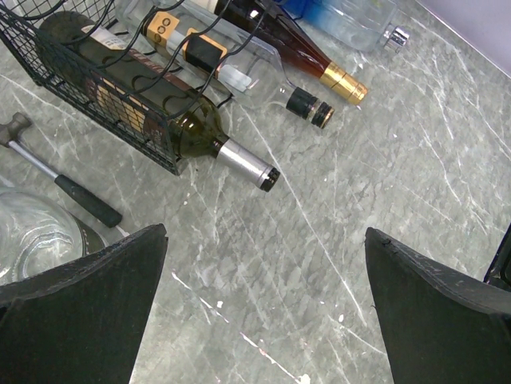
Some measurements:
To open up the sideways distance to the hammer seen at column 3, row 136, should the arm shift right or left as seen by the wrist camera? right
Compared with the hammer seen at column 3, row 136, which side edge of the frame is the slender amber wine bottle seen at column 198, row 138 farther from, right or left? left
